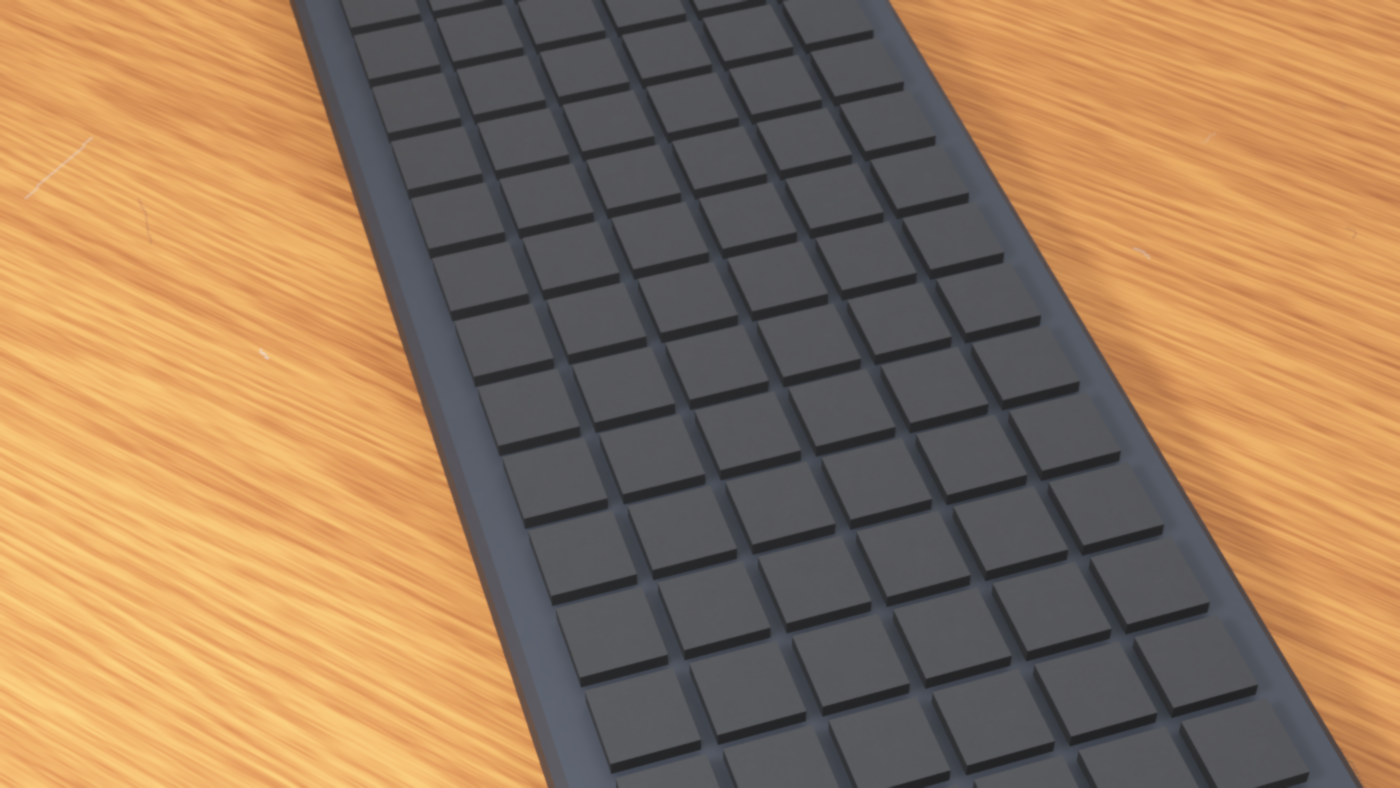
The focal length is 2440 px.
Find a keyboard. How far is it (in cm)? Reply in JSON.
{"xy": [781, 414], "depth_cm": 46.6}
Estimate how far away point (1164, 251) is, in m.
0.520
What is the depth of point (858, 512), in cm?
44.9
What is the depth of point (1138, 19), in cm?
57.4
